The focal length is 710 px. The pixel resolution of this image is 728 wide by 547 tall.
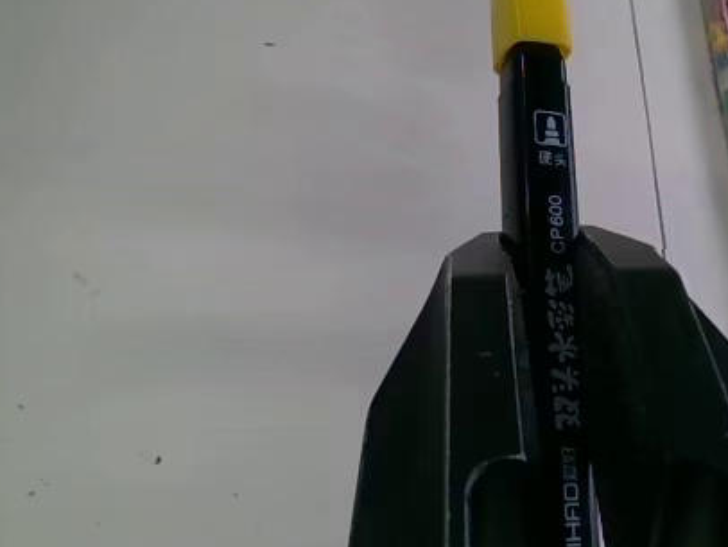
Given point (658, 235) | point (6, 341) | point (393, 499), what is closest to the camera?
point (393, 499)

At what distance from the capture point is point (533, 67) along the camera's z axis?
9.7 centimetres

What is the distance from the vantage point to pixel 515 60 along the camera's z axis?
9.8 cm

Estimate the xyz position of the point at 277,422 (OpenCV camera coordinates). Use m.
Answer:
(-0.020, 0.035, 0.173)

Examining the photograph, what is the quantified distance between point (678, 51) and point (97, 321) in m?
0.242

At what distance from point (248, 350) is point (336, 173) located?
54 mm

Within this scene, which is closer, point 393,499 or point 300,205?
point 393,499

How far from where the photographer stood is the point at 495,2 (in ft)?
0.344

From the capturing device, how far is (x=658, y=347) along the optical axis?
0.066 meters

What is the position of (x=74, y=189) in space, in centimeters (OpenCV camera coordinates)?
(-6.5, -1.9, 16.7)

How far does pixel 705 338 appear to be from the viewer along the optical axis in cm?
6.7

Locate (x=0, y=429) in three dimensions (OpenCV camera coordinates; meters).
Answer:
(-0.072, 0.031, 0.151)

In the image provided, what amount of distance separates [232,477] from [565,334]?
10.4 centimetres

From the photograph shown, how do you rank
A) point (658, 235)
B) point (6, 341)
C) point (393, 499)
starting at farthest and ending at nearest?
point (658, 235) → point (6, 341) → point (393, 499)

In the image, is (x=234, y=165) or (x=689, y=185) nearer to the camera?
(x=234, y=165)

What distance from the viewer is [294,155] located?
0.628 ft

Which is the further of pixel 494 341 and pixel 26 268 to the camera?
pixel 26 268

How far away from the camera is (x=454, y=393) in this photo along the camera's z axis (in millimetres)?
63

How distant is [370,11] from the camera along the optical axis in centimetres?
21.4

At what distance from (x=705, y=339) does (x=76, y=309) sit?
0.134 meters

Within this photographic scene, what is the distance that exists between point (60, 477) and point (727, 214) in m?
0.240

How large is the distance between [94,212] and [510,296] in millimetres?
122

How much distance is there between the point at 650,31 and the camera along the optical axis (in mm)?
271
